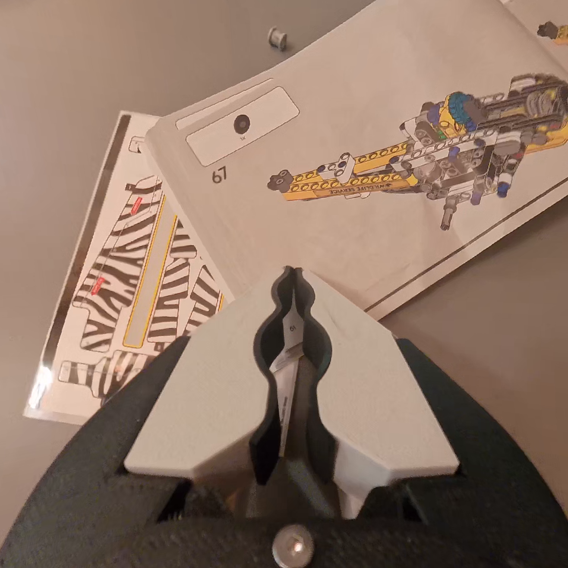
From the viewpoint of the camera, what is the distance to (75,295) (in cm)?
15.4

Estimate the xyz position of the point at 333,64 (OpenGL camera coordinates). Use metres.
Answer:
(0.026, 0.108, -0.181)

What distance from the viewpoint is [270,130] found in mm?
175

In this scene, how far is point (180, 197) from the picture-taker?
0.168m

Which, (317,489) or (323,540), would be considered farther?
(317,489)

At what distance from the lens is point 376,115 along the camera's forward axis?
17.2 centimetres

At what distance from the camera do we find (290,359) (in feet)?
0.475

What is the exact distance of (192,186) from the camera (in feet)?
0.554

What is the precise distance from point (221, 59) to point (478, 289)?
0.172m

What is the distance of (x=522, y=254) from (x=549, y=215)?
2.6 cm

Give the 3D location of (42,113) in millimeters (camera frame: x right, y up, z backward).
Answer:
(-116, 82, -182)

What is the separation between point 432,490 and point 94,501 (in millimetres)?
58

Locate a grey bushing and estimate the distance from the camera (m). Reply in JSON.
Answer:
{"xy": [279, 37], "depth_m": 0.187}

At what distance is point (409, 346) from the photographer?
9.2 cm

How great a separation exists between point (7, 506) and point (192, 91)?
7.78 inches

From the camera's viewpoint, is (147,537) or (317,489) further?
(317,489)

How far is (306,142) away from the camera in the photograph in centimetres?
17.2

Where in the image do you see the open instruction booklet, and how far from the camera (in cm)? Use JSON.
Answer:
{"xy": [378, 147], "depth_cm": 16.9}

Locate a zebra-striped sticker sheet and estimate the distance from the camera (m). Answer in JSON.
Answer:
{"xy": [118, 299], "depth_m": 0.154}
